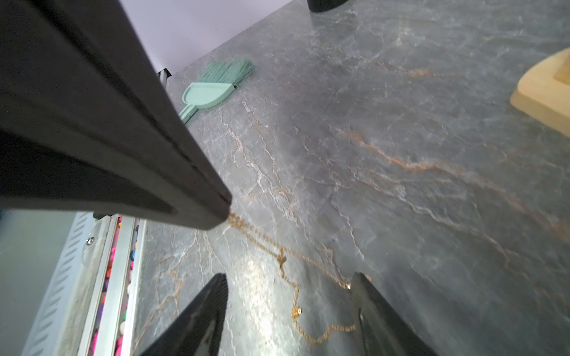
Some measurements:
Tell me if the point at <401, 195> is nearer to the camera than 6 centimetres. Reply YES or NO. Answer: NO.
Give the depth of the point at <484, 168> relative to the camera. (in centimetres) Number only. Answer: 14.1
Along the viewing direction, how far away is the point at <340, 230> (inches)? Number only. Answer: 6.0
